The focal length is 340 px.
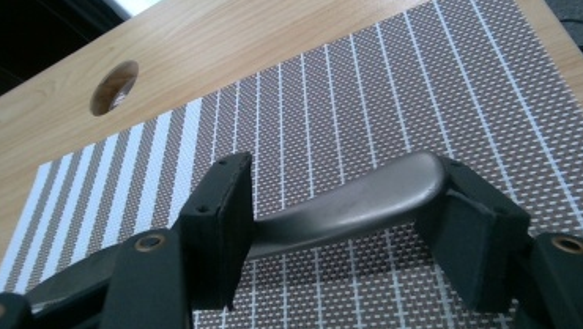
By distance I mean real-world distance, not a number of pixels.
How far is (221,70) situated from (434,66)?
118 millimetres

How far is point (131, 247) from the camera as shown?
0.068 metres

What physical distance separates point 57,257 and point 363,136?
18.0 centimetres

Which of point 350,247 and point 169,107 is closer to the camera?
point 350,247

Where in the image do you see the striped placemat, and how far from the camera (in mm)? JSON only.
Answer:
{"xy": [413, 96], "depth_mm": 128}

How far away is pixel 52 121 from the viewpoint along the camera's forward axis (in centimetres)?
28.2

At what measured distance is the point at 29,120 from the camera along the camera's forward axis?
1.014 ft

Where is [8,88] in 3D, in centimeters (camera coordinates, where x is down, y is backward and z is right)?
(-28.3, -131.6, -105.6)

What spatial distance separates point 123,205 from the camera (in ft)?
0.606

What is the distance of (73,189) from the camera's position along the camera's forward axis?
218 mm

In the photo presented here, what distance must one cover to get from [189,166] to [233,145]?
2.7cm

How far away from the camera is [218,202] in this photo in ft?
0.250

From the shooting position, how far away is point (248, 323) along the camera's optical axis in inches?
4.73

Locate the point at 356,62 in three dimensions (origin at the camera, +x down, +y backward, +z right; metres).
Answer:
(-0.045, -0.149, 0.029)

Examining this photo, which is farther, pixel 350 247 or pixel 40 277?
pixel 40 277

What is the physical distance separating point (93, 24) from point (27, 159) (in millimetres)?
1771

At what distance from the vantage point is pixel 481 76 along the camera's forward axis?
0.387 feet

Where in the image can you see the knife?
[342,207]

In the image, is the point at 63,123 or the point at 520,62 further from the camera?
the point at 63,123
